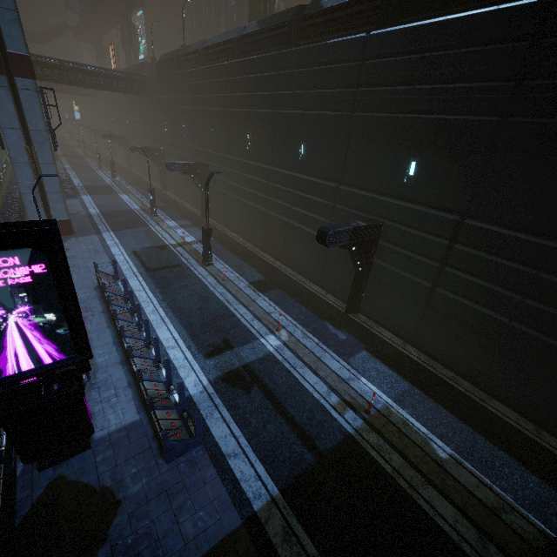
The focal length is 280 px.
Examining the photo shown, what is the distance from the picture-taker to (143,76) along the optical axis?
3269 centimetres

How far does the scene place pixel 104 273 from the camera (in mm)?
14484

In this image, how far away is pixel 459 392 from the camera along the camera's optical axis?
10.6m

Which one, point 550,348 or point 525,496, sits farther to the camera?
point 550,348

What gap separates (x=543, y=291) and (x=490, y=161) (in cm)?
447

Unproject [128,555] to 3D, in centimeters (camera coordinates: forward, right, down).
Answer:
(573, -309, 570)

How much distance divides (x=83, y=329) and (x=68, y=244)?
16048 mm

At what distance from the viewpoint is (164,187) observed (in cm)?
3469

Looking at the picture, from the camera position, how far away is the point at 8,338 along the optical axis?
5.40 metres

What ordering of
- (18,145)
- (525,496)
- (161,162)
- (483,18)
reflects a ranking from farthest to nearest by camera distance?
1. (161,162)
2. (18,145)
3. (483,18)
4. (525,496)

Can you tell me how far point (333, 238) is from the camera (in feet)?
35.4

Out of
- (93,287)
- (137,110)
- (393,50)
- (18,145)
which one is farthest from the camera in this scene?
(137,110)

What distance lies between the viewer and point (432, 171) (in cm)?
1067

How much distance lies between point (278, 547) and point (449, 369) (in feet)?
30.5

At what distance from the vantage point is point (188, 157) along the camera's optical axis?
27.9m

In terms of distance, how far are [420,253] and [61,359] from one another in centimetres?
1228

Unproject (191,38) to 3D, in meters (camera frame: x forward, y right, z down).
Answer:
(41.84, -13.14, -36.02)

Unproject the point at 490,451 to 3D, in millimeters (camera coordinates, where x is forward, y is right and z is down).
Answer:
(8594, 6539, 5331)

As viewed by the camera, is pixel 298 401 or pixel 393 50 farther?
pixel 393 50

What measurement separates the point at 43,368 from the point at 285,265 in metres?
14.4

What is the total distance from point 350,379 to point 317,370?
1276mm

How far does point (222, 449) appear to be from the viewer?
25.6 ft
